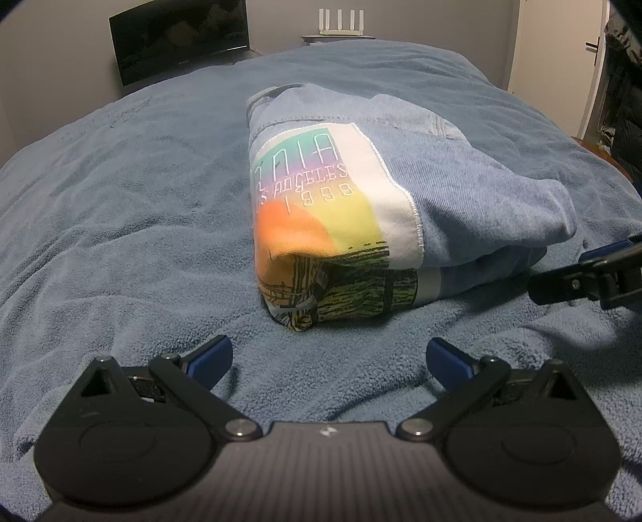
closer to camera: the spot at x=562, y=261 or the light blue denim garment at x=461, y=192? the light blue denim garment at x=461, y=192
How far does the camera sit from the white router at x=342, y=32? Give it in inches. around 56.0 in
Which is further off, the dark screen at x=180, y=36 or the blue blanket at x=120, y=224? the dark screen
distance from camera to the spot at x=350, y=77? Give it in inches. around 23.4 in
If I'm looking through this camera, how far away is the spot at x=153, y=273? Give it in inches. around 9.0 in
